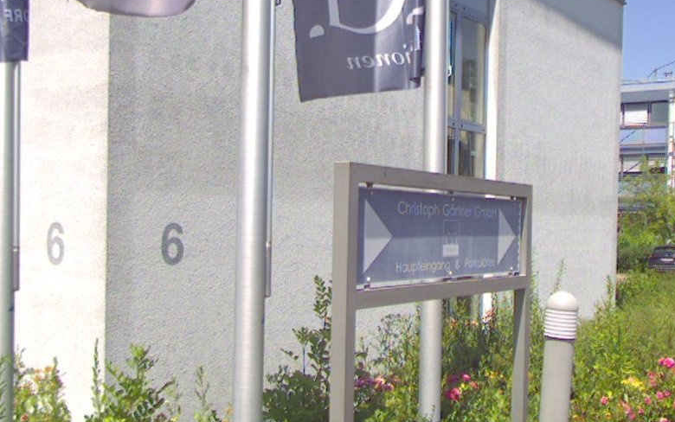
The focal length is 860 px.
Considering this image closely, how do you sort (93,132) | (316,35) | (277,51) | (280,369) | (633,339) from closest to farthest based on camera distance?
(277,51) < (316,35) < (633,339) < (93,132) < (280,369)

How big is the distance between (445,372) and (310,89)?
3393 millimetres

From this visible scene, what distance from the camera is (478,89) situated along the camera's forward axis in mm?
14017

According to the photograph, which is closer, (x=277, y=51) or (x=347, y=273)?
(x=347, y=273)

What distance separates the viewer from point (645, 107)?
5312 cm

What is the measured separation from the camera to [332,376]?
34.0ft

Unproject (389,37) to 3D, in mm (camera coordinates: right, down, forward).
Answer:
(277, -889, 4620)

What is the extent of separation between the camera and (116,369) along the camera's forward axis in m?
5.50

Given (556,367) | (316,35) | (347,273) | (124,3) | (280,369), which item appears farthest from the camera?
(280,369)

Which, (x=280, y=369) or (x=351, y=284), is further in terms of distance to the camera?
(x=280, y=369)

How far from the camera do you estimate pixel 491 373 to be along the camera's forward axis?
268 inches

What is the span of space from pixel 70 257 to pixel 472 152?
765 centimetres

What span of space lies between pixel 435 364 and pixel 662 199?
131 ft

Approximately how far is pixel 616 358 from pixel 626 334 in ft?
4.04

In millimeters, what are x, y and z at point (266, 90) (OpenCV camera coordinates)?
(-261, -423, 3154)

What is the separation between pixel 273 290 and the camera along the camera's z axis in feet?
10.4

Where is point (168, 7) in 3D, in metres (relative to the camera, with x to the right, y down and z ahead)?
(-0.69, -0.79, 3.49)

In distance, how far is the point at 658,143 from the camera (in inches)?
2065

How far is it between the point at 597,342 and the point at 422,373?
1.43 meters

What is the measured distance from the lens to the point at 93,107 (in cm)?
784

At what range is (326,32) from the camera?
4.60 meters

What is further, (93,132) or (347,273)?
(93,132)

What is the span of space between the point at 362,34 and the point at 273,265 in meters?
1.83
